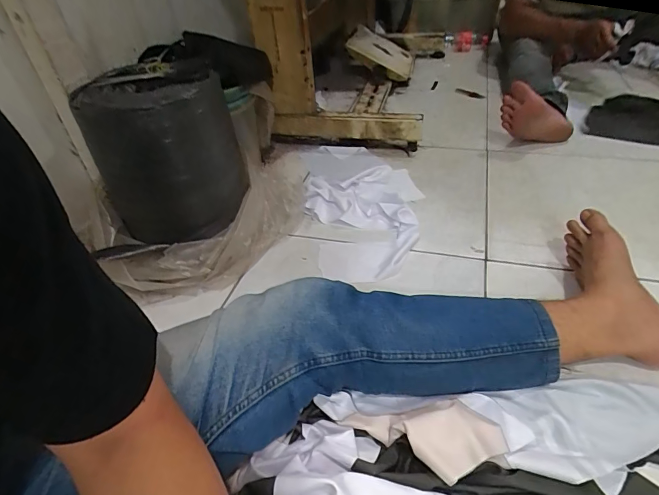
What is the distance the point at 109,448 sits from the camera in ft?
0.885

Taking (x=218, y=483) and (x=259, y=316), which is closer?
(x=218, y=483)

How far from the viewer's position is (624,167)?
797mm

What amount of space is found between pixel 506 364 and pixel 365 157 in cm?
62.1

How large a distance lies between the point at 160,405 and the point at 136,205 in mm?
483

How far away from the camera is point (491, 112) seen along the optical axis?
107.1cm

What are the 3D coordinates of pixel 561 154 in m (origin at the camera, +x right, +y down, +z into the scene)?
(0.510, -0.205, 0.872)

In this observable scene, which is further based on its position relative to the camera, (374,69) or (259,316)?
(374,69)

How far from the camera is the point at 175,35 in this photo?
90.5cm

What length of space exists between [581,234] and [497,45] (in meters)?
1.005

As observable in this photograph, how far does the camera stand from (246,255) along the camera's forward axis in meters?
0.684

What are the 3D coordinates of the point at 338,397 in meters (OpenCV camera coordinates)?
(0.010, 0.176, 0.465)

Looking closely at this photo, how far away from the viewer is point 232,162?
2.313 ft

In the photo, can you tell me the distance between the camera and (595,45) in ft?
3.237

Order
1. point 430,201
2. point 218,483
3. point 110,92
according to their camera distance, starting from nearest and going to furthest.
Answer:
point 218,483 → point 110,92 → point 430,201

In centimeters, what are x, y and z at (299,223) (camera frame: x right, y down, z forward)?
(-5.9, -4.8, 78.3)

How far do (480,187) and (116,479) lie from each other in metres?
0.756

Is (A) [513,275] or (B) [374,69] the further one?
(B) [374,69]

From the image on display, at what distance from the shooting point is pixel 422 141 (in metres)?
0.918

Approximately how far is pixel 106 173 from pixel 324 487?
1.907ft

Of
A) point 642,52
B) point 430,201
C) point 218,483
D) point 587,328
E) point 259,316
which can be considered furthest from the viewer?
point 642,52

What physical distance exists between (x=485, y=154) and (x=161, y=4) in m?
0.778

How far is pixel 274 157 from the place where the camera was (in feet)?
3.347
